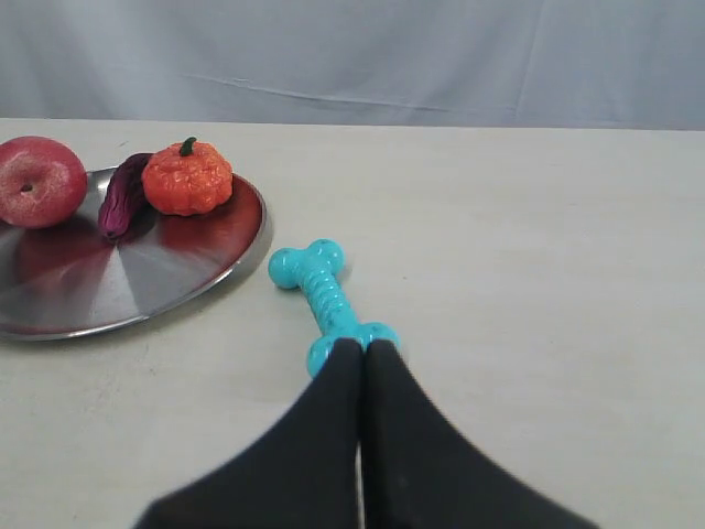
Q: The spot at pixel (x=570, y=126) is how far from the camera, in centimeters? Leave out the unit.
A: 104.3
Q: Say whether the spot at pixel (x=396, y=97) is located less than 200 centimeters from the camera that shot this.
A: yes
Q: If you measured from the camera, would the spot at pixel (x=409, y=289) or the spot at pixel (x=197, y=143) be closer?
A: spot at pixel (x=409, y=289)
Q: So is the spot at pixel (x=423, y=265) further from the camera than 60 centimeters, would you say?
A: no
